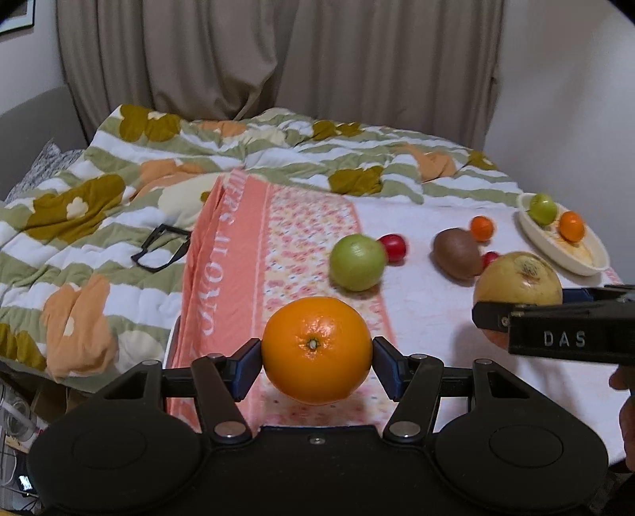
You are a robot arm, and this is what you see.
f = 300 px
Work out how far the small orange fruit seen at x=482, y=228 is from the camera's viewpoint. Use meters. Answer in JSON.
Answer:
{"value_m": 0.335}
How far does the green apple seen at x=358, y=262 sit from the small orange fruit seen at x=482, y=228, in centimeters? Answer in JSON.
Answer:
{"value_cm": 20.2}
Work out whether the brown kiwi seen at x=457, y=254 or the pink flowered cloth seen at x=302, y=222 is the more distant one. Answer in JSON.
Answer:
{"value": "pink flowered cloth"}
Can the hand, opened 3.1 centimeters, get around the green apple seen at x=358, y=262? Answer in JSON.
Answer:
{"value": false}
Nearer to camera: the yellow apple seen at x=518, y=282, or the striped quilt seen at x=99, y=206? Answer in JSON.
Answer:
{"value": "yellow apple"}
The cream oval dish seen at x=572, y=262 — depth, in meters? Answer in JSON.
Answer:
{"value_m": 0.299}
